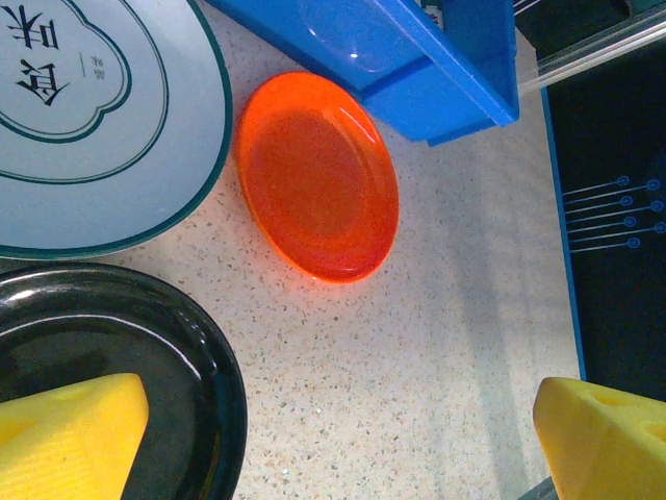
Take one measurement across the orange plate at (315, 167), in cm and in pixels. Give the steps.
True size ~ 14.7 cm
Opposite edges: (269, 80), (366, 275)
Size in pixels = sqrt((366 - 269)**2 + (275 - 80)**2) = 218 px
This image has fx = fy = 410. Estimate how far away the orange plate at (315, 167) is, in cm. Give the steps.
Distance = focal length * true size / size in pixels = 410 * 14.7 / 218 = 27.6 cm
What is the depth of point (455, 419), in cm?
37.5
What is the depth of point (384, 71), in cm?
29.9
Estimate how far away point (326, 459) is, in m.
0.264
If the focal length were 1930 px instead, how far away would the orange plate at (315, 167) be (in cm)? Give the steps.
Distance = focal length * true size / size in pixels = 1930 * 14.7 / 218 = 130.1 cm
